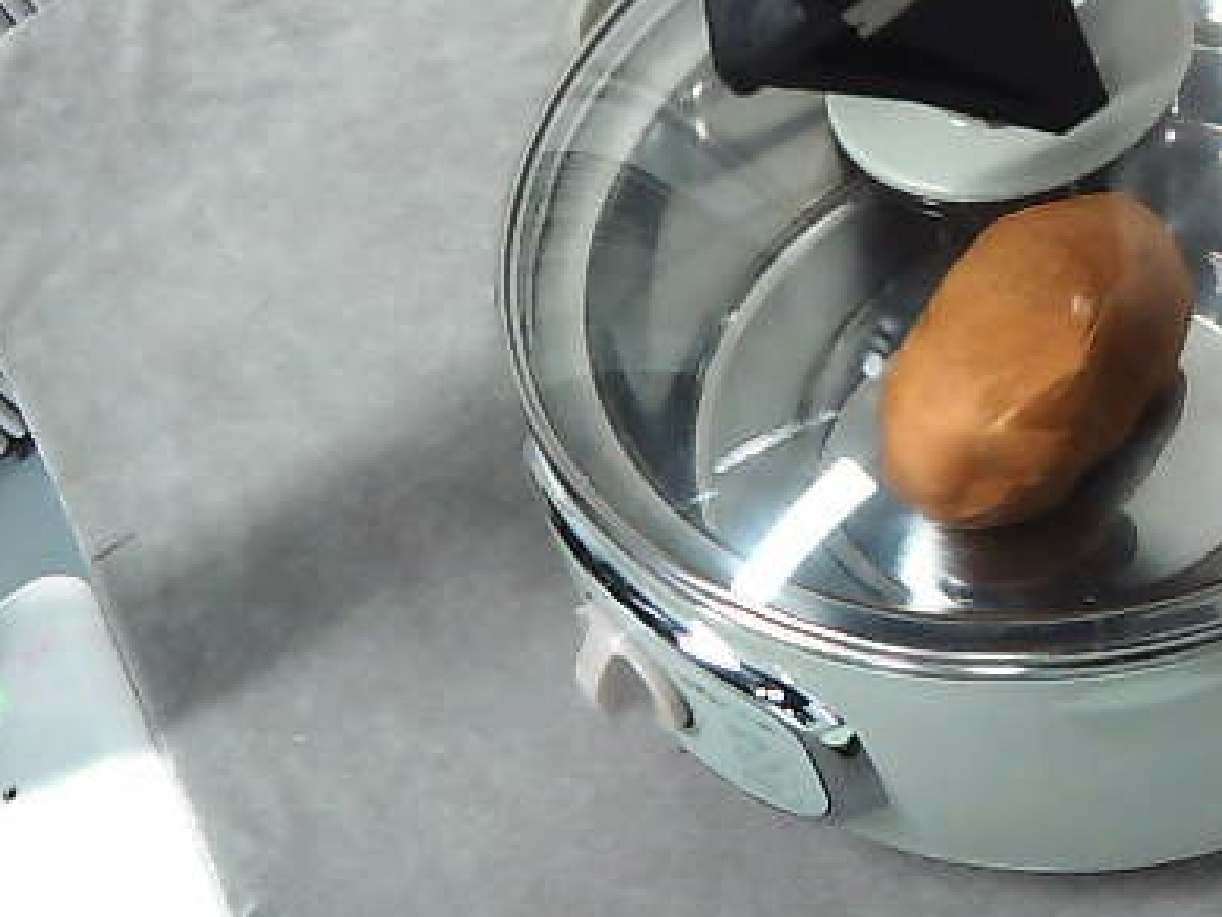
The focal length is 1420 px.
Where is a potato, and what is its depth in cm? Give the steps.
Position in the image: (1047, 345)
Edge pixels: (919, 508), (1149, 212)
Apparent size = sqrt((1149 - 919)^2 + (508 - 212)^2) = 375 px
Real size: about 8.9 cm
Distance from the camera = focal length * real size / apparent size = 1420 * 8.9 / 375 = 33.7 cm
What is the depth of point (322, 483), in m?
0.515
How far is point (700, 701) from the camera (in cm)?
32.6
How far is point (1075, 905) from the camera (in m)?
0.373
